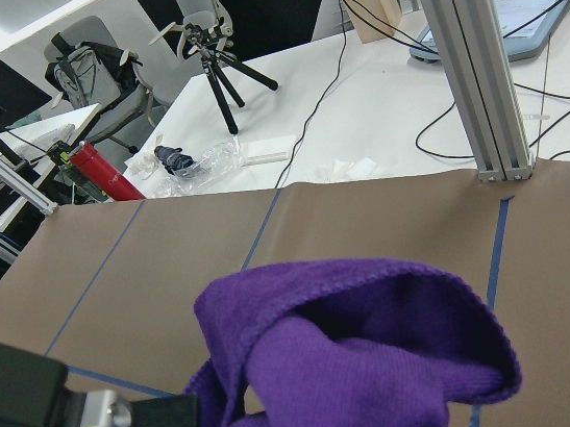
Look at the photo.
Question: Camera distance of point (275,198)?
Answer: Its depth is about 881 mm.

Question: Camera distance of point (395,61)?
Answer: Its depth is about 1159 mm.

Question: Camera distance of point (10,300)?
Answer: Its depth is about 1151 mm.

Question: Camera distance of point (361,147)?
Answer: Its depth is about 1021 mm.

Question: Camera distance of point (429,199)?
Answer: Its depth is about 693 mm.

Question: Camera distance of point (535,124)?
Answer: Its depth is about 820 mm.

